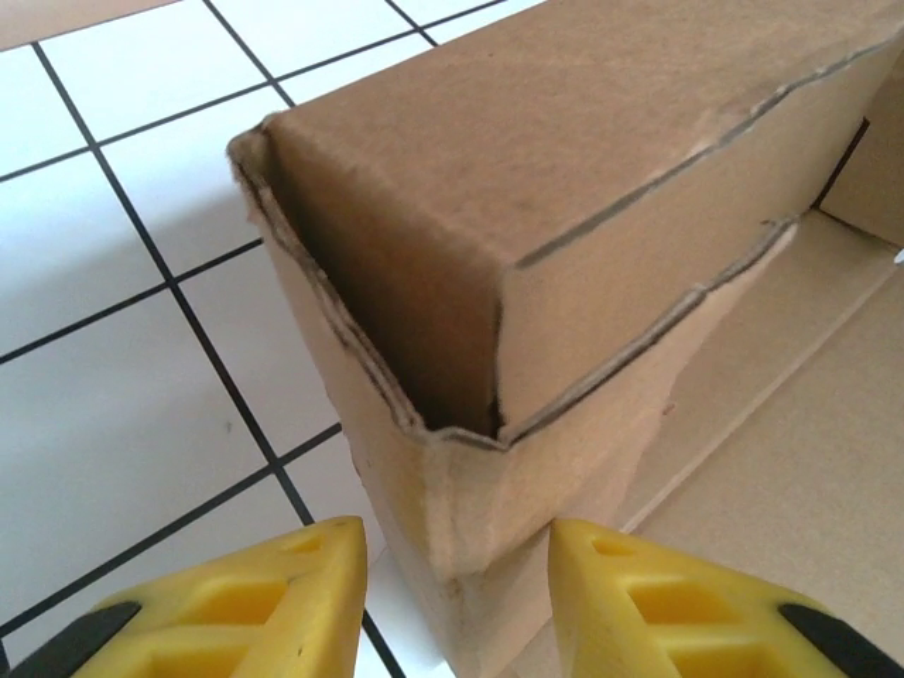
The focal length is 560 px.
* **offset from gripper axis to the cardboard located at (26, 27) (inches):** left: 9.6; up: 3.6
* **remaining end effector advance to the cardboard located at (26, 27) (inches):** 11.5
